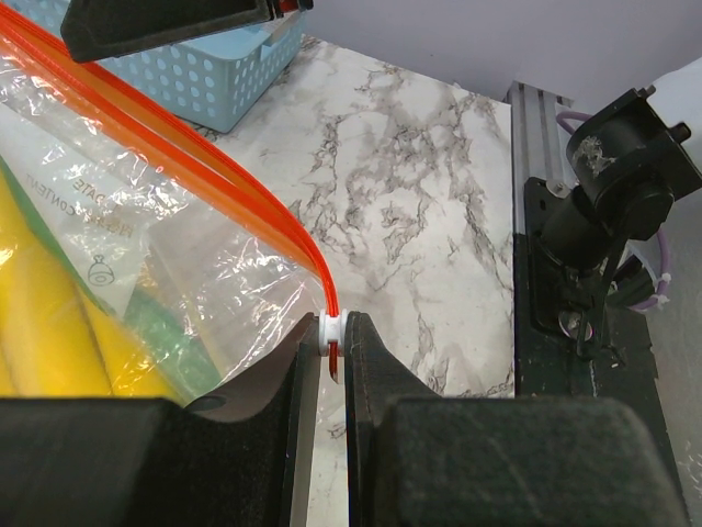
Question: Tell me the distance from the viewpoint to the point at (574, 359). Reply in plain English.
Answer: The z-distance from the camera to the point at (574, 359) is 35.2 centimetres.

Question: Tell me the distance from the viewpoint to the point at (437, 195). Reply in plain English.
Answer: The z-distance from the camera to the point at (437, 195) is 43.5 centimetres.

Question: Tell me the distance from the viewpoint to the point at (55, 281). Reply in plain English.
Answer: The z-distance from the camera to the point at (55, 281) is 19.7 centimetres.

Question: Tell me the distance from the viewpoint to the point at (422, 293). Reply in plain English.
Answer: The z-distance from the camera to the point at (422, 293) is 35.8 centimetres.

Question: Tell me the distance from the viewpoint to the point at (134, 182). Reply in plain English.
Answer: The z-distance from the camera to the point at (134, 182) is 17.3 centimetres.

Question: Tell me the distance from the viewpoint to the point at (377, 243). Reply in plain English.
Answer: The z-distance from the camera to the point at (377, 243) is 38.0 centimetres.

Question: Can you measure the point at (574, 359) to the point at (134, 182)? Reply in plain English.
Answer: The segment joining the point at (574, 359) and the point at (134, 182) has a length of 34.1 centimetres.

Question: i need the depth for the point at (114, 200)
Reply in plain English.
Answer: The picture puts the point at (114, 200) at a depth of 17.3 centimetres.

